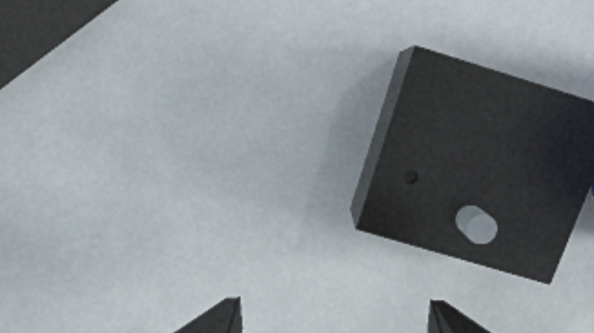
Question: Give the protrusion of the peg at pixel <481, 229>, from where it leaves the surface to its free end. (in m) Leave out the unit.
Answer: 0.013

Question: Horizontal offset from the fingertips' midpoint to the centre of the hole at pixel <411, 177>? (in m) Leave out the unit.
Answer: 0.044

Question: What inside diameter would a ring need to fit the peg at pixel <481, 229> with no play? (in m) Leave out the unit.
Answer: 0.010

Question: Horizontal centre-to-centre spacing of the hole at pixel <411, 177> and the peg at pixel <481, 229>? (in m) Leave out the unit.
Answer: 0.026

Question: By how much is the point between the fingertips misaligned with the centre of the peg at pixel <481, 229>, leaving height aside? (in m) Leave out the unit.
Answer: 0.052

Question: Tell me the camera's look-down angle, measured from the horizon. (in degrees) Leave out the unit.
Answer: 81

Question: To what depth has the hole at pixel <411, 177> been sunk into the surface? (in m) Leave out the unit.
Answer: 0.003

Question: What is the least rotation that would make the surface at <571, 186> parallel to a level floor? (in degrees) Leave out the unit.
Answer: 0

